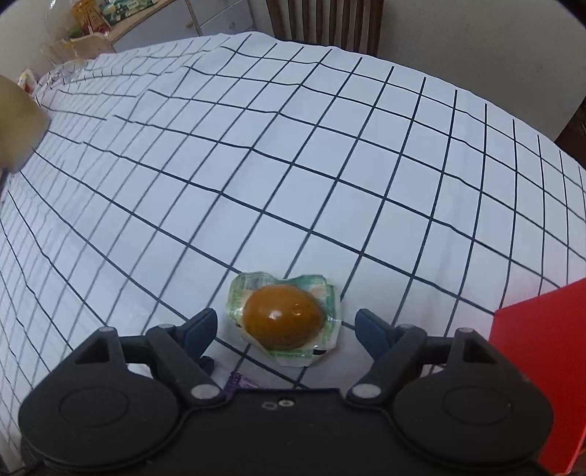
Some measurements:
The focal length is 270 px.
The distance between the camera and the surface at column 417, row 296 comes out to 159 millimeters.
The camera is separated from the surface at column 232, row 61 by 277 millimeters.
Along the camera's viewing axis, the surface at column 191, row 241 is 191 millimeters out.
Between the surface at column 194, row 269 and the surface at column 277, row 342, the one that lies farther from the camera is the surface at column 194, row 269.
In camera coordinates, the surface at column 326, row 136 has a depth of 214 millimeters.
